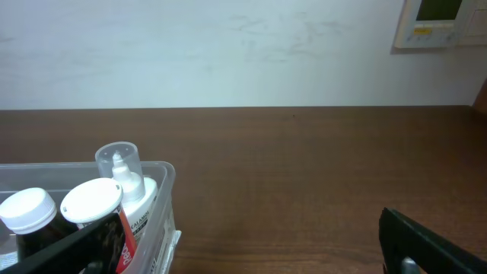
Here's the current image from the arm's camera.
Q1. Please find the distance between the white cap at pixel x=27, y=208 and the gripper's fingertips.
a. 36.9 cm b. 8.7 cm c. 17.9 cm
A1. c

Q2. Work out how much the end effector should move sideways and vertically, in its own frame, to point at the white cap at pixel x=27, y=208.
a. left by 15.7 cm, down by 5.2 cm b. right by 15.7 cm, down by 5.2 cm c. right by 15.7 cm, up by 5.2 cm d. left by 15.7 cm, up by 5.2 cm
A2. a

